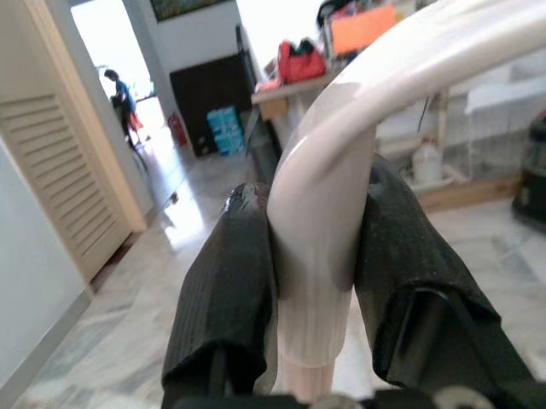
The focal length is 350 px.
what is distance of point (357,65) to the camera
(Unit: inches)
2.4 in
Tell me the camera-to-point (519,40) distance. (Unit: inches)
2.4 in
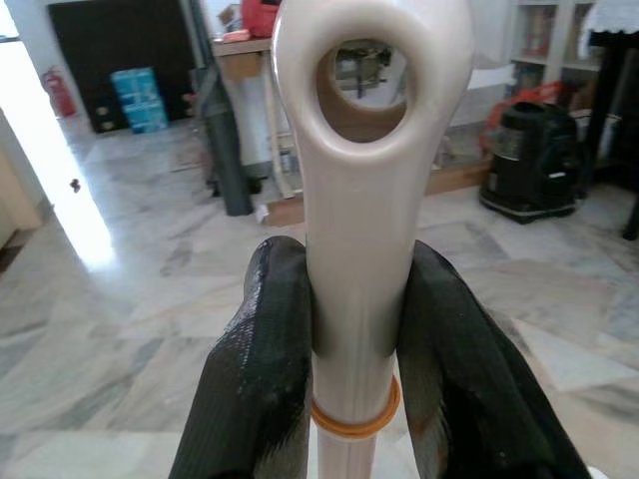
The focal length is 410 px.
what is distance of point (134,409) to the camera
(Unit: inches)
38.0 in
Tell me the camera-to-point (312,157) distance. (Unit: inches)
2.5 in
